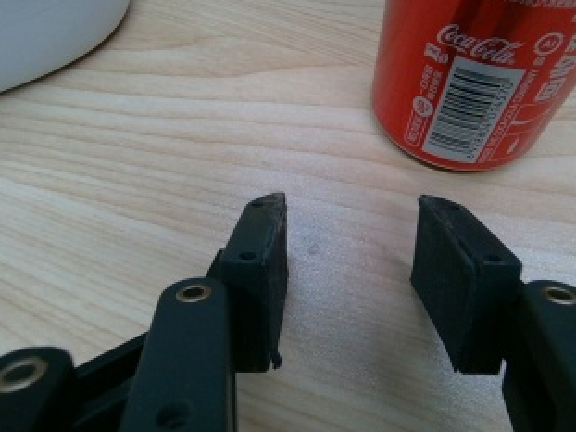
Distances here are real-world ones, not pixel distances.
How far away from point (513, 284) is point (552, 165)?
8.0 centimetres

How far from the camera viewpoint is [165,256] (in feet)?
0.381

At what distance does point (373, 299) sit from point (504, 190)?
0.056m

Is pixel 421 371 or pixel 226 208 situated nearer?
pixel 421 371

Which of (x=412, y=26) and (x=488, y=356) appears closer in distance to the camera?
(x=488, y=356)

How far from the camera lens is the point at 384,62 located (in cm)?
11.4

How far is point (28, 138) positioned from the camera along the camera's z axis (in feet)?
0.464

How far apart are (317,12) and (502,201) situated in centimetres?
11.0

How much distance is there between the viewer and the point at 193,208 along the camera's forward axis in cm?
12.4

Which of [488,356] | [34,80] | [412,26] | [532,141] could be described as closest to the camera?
[488,356]

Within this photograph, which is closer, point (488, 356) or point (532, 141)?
point (488, 356)

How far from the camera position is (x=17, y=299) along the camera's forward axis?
0.113 m

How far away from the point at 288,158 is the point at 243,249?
0.063 metres

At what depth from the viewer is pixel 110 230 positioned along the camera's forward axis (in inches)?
4.78

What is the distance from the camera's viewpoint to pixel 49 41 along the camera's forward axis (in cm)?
16.4

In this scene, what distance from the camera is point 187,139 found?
137mm

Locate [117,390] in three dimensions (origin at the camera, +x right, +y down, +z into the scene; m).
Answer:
(-0.026, 0.026, 0.063)

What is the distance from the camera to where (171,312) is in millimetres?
64

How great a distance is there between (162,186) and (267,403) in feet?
0.234

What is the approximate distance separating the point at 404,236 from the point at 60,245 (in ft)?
0.324

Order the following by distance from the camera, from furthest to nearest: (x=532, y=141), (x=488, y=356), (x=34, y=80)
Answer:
(x=34, y=80) > (x=532, y=141) > (x=488, y=356)

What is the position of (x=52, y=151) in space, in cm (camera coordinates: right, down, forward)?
(-7.7, -2.1, 13.8)

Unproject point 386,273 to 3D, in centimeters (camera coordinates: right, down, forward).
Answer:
(2.7, 1.6, 10.9)
